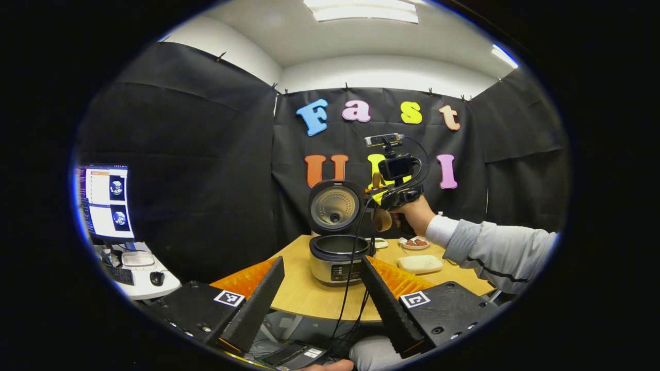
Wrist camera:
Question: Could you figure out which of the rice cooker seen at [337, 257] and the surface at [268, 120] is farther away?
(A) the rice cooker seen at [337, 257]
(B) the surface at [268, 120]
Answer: B

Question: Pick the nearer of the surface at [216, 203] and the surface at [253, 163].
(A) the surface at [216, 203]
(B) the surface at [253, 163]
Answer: A

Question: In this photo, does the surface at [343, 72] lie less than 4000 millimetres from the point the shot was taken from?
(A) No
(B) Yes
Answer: B

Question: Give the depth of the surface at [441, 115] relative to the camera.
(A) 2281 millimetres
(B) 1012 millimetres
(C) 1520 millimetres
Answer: B

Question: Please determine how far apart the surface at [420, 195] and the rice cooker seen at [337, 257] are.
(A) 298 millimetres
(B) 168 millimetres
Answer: A

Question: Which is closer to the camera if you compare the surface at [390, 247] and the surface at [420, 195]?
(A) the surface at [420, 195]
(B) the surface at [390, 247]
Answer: A

